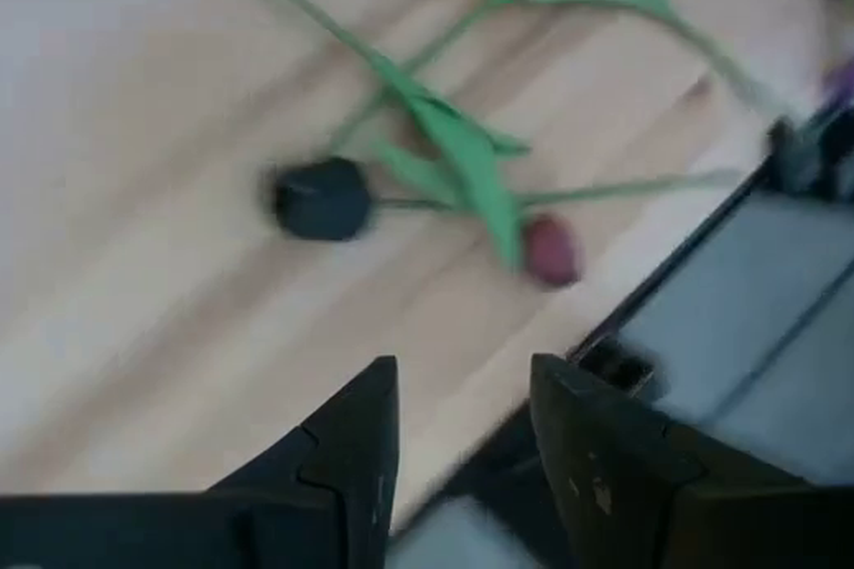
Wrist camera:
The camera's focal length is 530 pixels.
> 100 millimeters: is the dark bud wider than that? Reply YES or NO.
NO
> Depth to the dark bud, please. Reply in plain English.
Depth: 209 millimeters.
